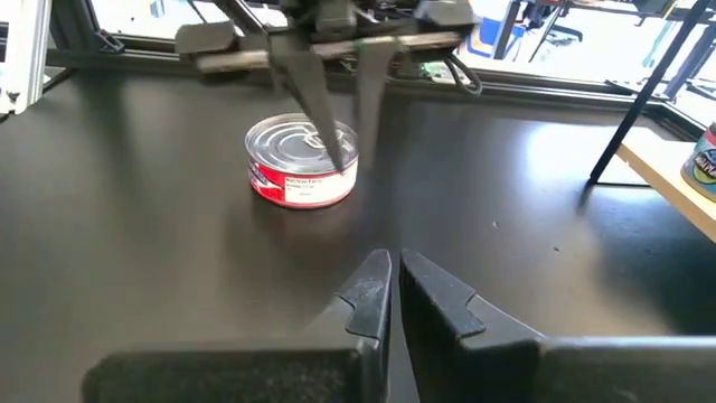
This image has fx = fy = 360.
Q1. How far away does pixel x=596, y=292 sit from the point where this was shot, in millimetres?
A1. Approx. 234 mm.

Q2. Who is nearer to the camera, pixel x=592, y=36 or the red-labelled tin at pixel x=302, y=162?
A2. The red-labelled tin at pixel x=302, y=162.

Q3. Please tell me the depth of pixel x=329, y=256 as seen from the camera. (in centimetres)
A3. Approx. 22.9 cm.

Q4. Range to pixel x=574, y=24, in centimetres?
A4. Approx. 232.6 cm.

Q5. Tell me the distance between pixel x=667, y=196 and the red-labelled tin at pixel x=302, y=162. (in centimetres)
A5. Approx. 27.1 cm.

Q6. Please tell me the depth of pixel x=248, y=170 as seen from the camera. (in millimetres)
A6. Approx. 289 mm.

